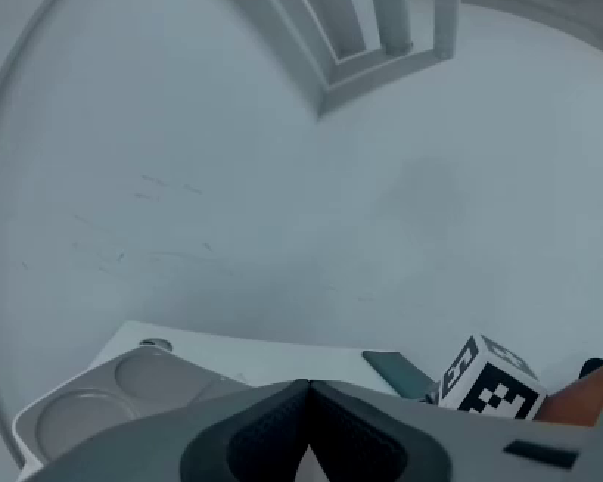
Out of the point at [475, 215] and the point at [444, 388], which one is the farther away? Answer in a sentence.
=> In this photo, of the point at [475, 215] and the point at [444, 388], the more distant one is the point at [475, 215].
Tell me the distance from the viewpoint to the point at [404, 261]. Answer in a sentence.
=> The depth at the point at [404, 261] is 722 millimeters.
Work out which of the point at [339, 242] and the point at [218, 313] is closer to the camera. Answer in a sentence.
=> The point at [339, 242] and the point at [218, 313] differ in depth, and the closer of them is the point at [218, 313].
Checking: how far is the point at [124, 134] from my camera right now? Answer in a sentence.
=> The image puts the point at [124, 134] at a depth of 353 millimeters.
